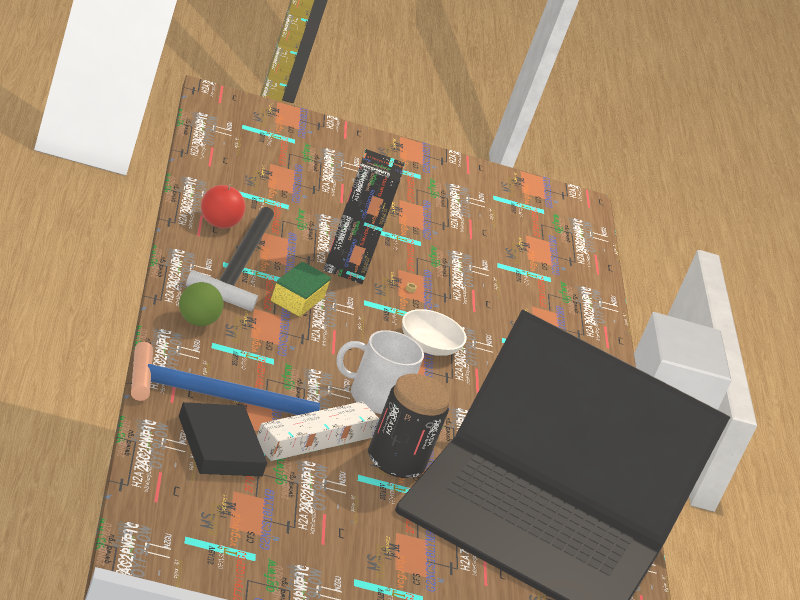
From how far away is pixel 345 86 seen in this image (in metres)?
5.909

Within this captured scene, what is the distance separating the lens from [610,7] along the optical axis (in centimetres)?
692.4

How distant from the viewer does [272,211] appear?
12.111 feet

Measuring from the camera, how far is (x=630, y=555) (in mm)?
3223

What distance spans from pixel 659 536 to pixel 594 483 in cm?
12.2

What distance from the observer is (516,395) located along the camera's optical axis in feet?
10.926

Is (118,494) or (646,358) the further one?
(646,358)

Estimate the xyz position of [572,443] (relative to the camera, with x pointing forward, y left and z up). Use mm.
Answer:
(3308, -255, -212)

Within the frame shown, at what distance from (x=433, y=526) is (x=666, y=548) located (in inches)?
62.18

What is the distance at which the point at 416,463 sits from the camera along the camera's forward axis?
321.1 centimetres

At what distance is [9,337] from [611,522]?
1671 millimetres

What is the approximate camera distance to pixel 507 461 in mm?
3321

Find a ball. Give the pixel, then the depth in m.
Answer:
(201, 304), 3.343 m

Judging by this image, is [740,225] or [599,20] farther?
[599,20]

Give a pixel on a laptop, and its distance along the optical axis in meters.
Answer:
(566, 466), 3.305 meters

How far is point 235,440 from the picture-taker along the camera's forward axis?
3.130 m

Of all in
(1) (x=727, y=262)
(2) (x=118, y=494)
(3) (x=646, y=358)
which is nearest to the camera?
(2) (x=118, y=494)

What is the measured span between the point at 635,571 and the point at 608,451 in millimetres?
196

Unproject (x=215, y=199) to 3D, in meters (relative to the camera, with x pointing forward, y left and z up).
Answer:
(3.601, 0.297, 0.162)
